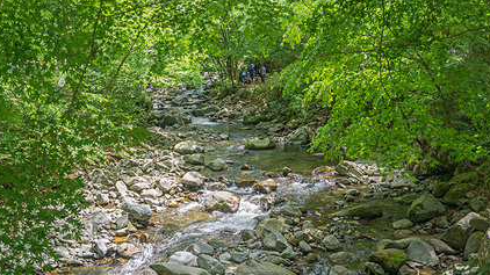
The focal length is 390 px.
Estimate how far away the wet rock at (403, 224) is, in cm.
660.0
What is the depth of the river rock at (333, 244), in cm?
614.6
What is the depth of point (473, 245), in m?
5.22
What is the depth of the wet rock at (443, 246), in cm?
555.1
